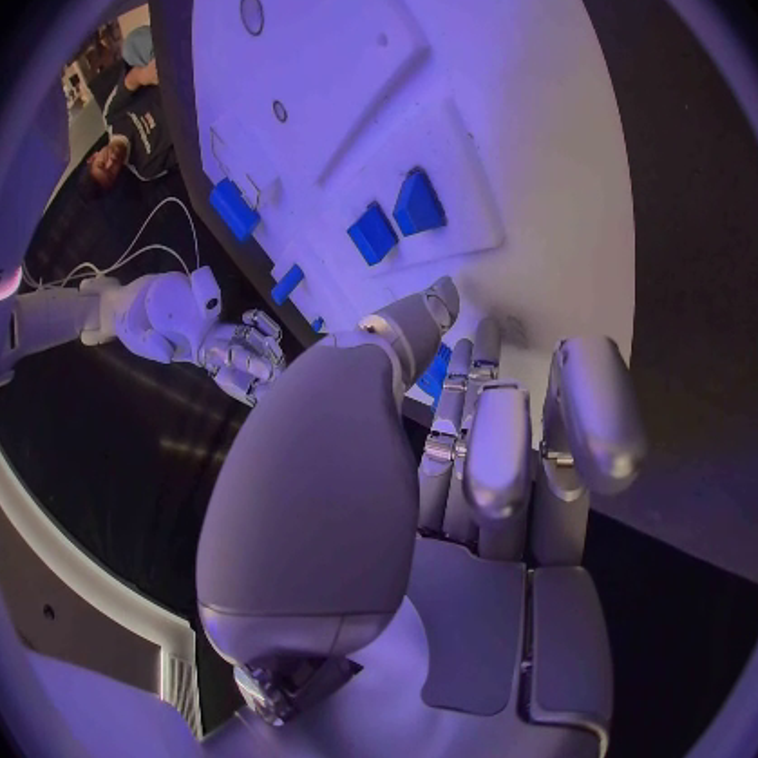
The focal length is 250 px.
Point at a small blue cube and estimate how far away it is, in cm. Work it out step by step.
Pixel: (373, 234)
Opposite edges: (361, 216), (385, 254)
Apparent span = sqrt((385 - 361)^2 + (254 - 216)^2) = 45 px
True span ≈ 2.2 cm
Depth = focal length * true span / apparent span = 250 * 2.2 / 45 = 12.2 cm
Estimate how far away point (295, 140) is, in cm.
11.9
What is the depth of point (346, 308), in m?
0.260
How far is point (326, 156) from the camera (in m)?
0.117
